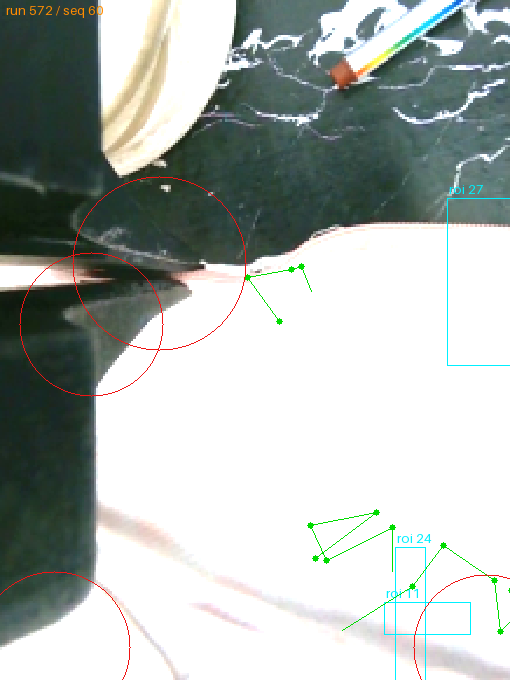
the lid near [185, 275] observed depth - 5.0 inches
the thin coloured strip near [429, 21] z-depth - 6.5 inches
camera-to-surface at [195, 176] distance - 8.3 inches
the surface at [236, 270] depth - 8.3 inches
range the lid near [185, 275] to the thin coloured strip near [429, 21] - 5.3 inches
